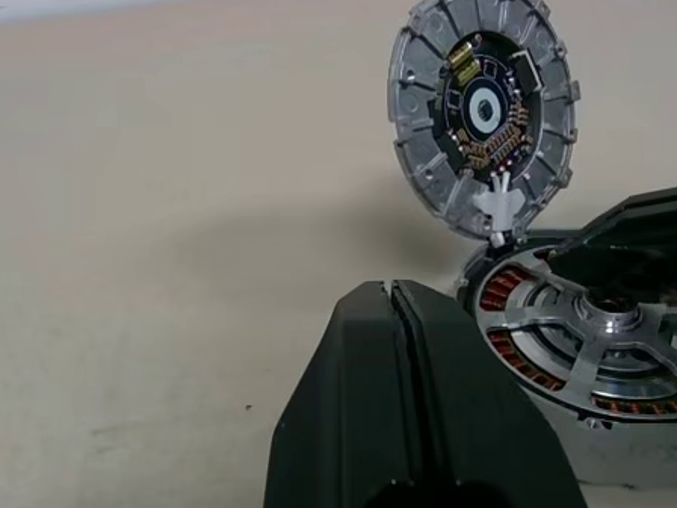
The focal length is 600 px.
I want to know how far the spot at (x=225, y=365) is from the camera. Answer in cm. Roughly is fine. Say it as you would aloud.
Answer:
twenty centimetres
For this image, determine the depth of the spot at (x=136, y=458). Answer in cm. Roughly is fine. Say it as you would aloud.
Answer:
seventeen centimetres
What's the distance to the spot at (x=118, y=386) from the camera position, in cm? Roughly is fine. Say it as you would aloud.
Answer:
nineteen centimetres
